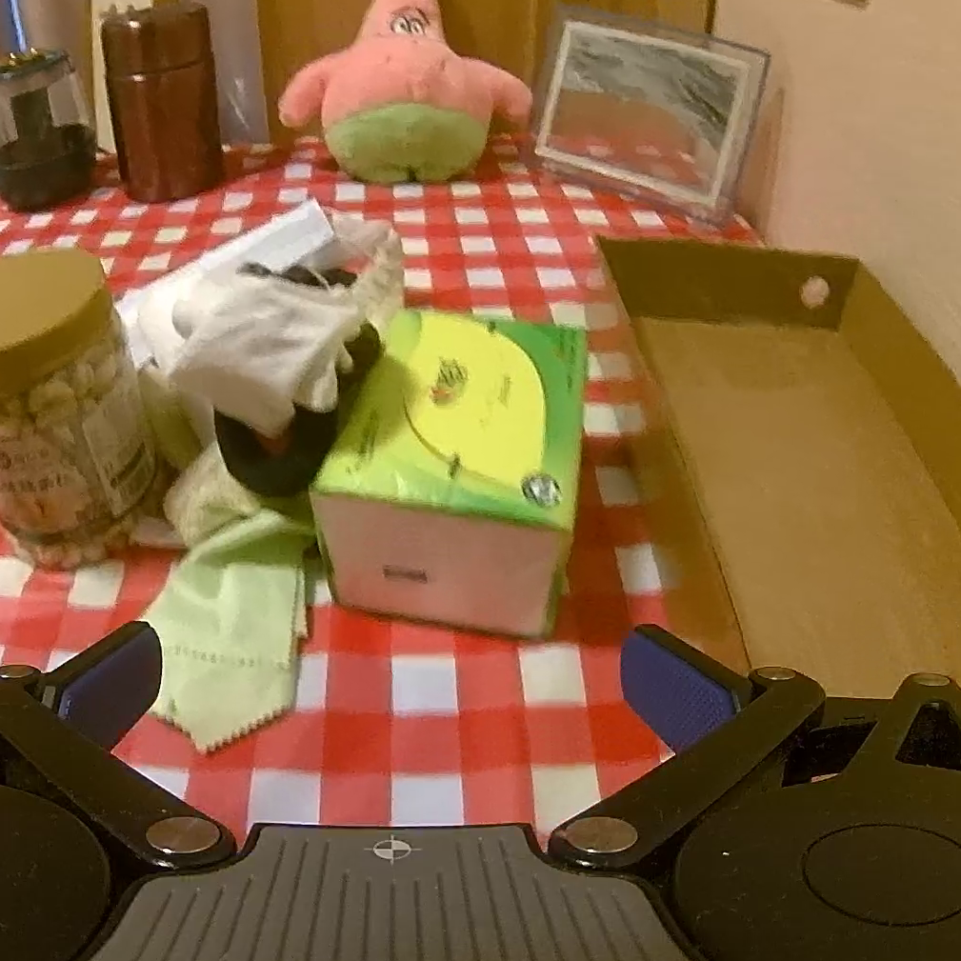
**Question:** how wide would u say the green tissue box at pixel (458, 457) is
Reply in plain English.
**Answer:** About 3.8 inches, judging by the image.

**Question:** Work out how far the green tissue box at pixel (458, 457) is from the pink star plush at pixel (408, 85). Reply in plain English.
**Answer:** roughly 18.1 inches

**Question:** Find which of the shallow cardboard box at pixel (859, 467) and the green tissue box at pixel (458, 457) lies farther from the camera. Reply in plain English.
**Answer:** That's the shallow cardboard box.

**Question:** Estimate how far from the lens the pink star plush at pixel (408, 85) is. Reply in plain English.
**Answer:** It's 22.9 inches away.

**Question:** What's the end-to-end length of the green tissue box at pixel (458, 457)? Reply in plain English.
**Answer:** Maybe 5.7 inches.

